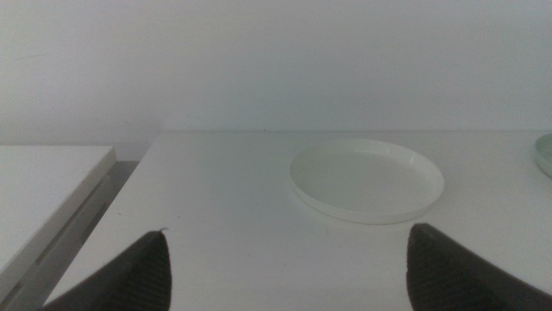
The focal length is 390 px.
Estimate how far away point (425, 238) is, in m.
0.105
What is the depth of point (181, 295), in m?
0.327
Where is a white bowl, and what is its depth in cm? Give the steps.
Pixel: (371, 182)
Endpoints: (292, 181), (443, 181)
Size in the image = 443 − 292 = 151 px
Real size ≈ 17.7 cm
Distance from the camera = focal length × real size ÷ size in the image = 390 × 17.7 ÷ 151 = 45.7 cm
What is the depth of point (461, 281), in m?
0.088
